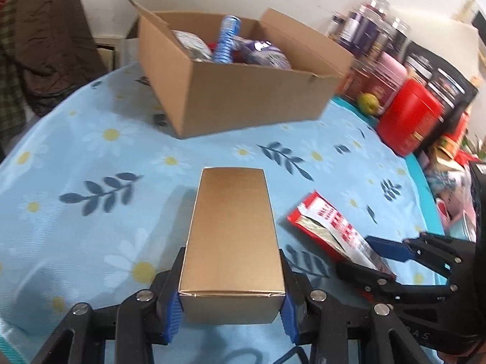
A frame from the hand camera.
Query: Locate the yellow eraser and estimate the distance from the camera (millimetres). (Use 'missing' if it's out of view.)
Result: missing
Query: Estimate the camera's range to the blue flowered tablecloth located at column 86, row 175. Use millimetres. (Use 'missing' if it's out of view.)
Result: 157 millimetres
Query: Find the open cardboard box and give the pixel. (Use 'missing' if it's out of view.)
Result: column 244, row 92
